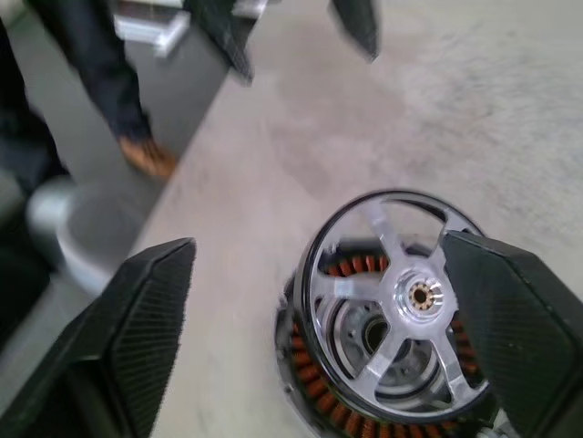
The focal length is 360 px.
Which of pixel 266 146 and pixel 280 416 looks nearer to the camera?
pixel 280 416

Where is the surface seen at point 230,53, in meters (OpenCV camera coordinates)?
(-0.027, -0.077, 0.166)

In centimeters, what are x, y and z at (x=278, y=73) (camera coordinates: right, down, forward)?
(-0.8, -11.2, 27.5)

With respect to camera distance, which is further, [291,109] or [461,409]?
[291,109]

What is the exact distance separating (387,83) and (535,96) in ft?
0.387

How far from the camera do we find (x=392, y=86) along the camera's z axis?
0.891 ft

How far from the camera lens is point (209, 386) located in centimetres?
15.8

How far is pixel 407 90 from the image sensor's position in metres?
0.270

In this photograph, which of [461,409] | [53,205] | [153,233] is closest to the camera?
[461,409]

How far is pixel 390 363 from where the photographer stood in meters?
0.130

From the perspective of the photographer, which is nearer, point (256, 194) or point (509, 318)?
point (509, 318)

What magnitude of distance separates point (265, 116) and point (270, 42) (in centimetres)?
8.9

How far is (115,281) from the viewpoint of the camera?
0.229 ft

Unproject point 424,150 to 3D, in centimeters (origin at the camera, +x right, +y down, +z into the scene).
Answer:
(9.0, -4.6, 23.7)

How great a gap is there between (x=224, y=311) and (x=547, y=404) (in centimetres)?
13.7

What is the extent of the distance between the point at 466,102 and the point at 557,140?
0.065 metres

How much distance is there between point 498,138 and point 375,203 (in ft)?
0.546

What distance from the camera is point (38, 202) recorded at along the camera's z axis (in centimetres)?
30.5

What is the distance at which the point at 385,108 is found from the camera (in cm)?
25.8

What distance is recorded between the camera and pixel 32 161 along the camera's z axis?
0.819m

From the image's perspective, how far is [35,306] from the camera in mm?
297

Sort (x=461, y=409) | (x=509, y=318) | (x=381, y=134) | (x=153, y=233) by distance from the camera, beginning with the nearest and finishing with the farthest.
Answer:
(x=509, y=318) → (x=461, y=409) → (x=153, y=233) → (x=381, y=134)

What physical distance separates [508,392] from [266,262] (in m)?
0.132
